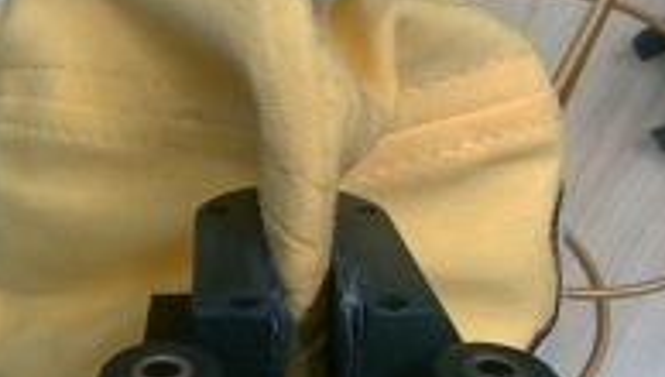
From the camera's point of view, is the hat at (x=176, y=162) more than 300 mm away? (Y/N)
N.

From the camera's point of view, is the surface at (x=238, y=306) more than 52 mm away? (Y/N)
Y.

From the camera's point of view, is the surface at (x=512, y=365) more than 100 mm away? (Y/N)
N.

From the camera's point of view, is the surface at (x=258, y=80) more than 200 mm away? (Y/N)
N.

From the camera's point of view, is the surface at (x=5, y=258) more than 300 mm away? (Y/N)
N.

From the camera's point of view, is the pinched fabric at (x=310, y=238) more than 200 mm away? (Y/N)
N.

